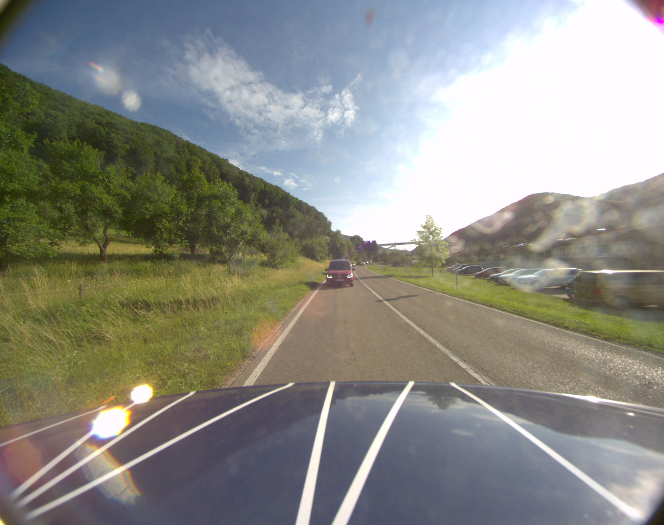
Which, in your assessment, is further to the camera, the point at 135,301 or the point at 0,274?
the point at 0,274

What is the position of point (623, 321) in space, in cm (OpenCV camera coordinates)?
(1235, 237, 992)

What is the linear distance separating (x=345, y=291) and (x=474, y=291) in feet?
27.2

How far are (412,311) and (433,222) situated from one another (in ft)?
81.8

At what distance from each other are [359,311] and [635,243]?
34.3 meters

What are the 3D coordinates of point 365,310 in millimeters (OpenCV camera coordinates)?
(1154, 1587, 8221)

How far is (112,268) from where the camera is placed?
44.3 feet

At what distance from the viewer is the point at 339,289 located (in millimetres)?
14316

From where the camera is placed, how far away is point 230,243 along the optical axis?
15911 mm

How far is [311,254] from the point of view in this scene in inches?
2114

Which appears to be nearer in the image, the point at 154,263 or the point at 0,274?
the point at 0,274

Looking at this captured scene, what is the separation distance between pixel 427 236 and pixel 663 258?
20866 millimetres

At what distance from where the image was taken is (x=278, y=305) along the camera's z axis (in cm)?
846

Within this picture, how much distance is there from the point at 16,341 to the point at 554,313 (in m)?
14.9

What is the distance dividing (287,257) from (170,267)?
13.3 metres

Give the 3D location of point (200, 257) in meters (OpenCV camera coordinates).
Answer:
(-12.54, -0.68, 21.98)

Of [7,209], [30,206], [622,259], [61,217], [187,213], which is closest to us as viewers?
[7,209]

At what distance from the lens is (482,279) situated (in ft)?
103

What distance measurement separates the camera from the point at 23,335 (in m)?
4.89

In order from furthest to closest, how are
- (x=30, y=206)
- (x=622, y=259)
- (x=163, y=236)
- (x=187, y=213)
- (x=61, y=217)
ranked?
(x=622, y=259) → (x=61, y=217) → (x=187, y=213) → (x=163, y=236) → (x=30, y=206)

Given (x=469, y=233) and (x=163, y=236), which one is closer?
(x=469, y=233)

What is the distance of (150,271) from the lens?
1449 centimetres

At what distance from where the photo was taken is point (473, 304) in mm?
8760
